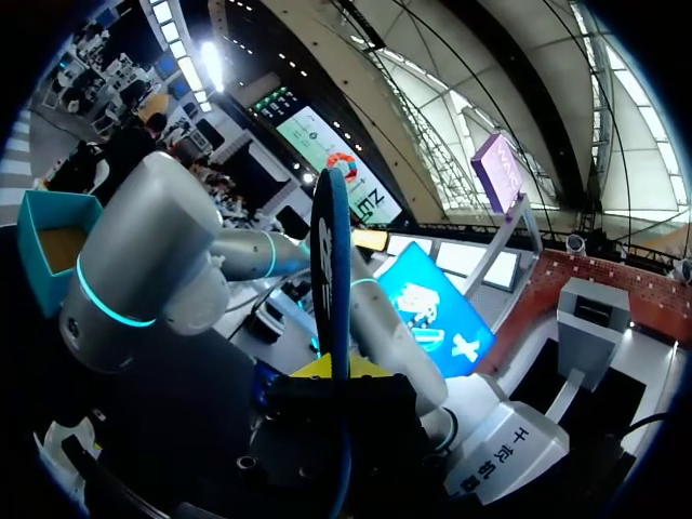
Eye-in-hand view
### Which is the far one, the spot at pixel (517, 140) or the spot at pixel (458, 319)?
The spot at pixel (517, 140)

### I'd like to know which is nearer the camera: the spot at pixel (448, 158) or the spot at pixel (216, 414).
The spot at pixel (216, 414)

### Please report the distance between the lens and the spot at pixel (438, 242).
Around 3.95 m

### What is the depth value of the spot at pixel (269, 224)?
Around 4.76 m

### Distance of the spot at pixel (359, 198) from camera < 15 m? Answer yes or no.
Yes

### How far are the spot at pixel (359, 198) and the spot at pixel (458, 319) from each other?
Around 5.97 m

